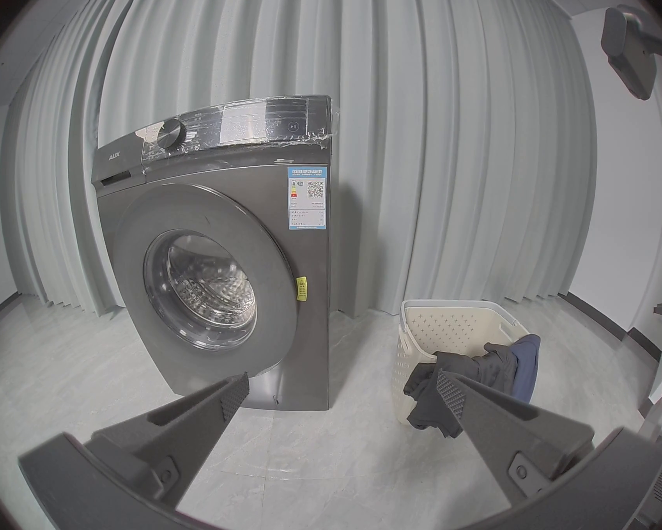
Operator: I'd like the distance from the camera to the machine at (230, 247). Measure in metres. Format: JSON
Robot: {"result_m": 0.344}
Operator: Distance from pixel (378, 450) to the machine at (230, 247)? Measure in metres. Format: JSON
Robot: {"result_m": 0.664}
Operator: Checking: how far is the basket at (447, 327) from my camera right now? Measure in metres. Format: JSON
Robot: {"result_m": 0.626}
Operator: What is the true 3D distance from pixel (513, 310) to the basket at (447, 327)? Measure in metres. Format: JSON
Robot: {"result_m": 1.003}
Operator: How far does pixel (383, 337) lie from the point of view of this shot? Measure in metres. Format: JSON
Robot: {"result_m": 0.943}
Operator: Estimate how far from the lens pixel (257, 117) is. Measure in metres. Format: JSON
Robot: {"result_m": 0.286}
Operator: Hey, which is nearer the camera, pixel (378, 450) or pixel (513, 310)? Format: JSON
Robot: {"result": "pixel (378, 450)"}
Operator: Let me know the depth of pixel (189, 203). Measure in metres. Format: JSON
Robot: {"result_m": 0.308}
